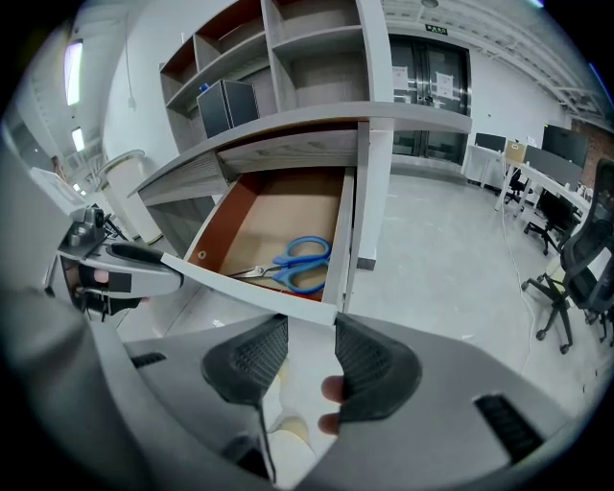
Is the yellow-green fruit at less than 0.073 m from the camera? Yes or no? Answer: I don't see a yellow-green fruit.
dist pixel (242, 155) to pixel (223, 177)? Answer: 0.052 m
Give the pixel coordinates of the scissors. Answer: (297, 264)
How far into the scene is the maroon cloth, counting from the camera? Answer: I don't see any maroon cloth in this image.
